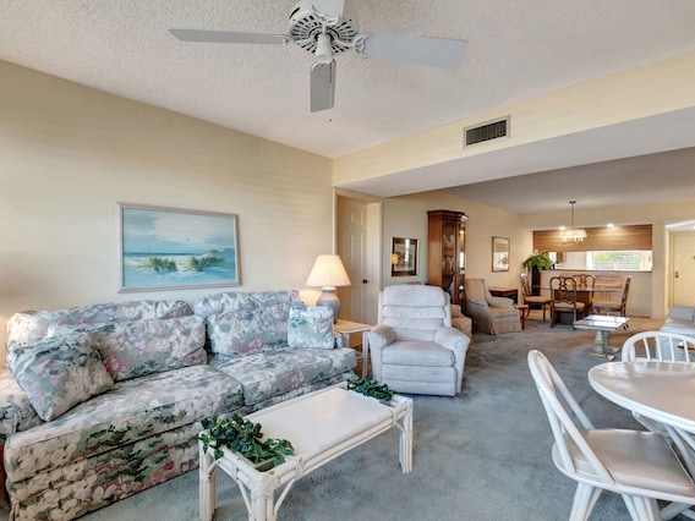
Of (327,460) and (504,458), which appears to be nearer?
(327,460)

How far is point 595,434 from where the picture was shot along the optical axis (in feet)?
5.34

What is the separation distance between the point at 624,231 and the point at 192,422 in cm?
954

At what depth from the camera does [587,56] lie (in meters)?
2.15

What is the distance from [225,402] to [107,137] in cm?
224

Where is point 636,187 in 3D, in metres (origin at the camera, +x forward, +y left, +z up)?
(5.71, -4.84, 1.21)

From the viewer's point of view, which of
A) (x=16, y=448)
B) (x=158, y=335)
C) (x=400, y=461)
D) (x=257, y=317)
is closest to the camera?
(x=16, y=448)

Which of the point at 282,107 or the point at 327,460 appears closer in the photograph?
the point at 327,460

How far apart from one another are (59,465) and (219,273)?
1896 millimetres

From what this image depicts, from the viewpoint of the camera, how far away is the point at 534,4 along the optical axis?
1.73m

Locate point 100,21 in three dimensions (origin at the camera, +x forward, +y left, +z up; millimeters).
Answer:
(1911, 1353, 1313)

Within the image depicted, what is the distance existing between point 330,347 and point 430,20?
2526 mm

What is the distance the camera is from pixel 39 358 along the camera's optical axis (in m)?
1.83

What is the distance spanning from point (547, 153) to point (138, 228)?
3548 millimetres

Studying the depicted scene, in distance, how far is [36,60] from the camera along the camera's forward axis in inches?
90.8

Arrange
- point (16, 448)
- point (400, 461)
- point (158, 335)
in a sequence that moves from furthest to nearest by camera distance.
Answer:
point (158, 335)
point (400, 461)
point (16, 448)

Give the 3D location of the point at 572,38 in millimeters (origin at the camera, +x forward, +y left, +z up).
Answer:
(1982, -1300, 1284)

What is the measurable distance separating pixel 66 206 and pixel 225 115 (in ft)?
4.74

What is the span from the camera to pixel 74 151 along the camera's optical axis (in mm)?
2594

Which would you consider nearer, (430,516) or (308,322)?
(430,516)

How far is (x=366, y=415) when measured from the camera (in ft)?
6.23

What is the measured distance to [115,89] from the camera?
2683 millimetres

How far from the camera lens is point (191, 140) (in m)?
3.18
